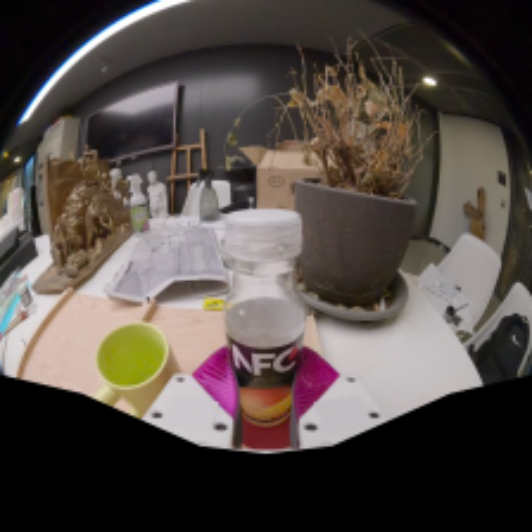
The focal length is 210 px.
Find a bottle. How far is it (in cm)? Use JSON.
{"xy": [264, 312], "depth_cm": 9.5}
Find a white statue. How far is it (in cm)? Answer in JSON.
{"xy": [157, 195], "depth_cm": 186.3}
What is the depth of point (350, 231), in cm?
26.4
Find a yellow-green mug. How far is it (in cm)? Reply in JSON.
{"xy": [134, 362], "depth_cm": 17.3}
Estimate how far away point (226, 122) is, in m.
1.85
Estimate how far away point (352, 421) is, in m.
0.06
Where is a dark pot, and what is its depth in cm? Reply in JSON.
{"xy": [355, 245], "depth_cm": 26.9}
